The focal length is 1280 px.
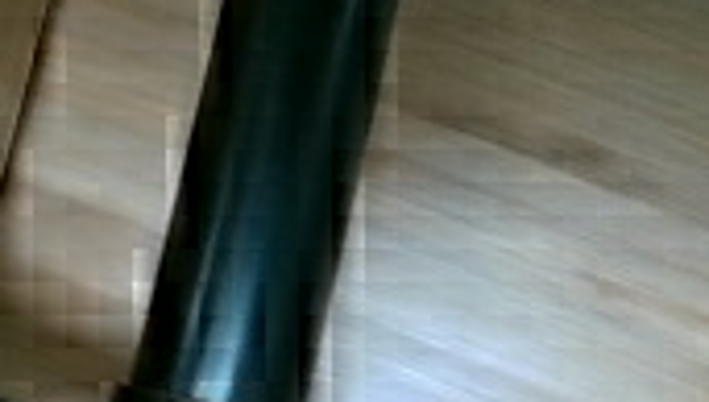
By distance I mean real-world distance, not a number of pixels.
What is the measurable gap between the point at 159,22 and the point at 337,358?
0.217ft

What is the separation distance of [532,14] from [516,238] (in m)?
0.040

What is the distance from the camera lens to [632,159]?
225mm

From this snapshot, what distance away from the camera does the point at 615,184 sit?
0.224 meters

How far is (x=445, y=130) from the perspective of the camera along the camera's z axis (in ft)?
0.740

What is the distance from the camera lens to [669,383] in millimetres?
221

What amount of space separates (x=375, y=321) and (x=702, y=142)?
6.5 centimetres

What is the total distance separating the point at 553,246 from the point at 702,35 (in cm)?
4.6

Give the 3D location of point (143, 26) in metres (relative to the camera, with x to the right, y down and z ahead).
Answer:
(-0.037, -0.031, 0.222)

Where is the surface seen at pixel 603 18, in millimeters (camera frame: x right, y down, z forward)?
(44, -32, 228)

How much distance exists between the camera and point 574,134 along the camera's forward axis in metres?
0.225

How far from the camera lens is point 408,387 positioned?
0.725 feet

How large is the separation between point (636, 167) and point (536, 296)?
0.028 m

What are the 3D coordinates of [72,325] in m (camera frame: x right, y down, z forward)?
(-0.048, 0.021, 0.218)

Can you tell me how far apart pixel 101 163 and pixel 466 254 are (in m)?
0.065

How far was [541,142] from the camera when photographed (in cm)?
22.5

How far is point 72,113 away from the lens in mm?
220

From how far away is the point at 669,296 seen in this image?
0.223 metres
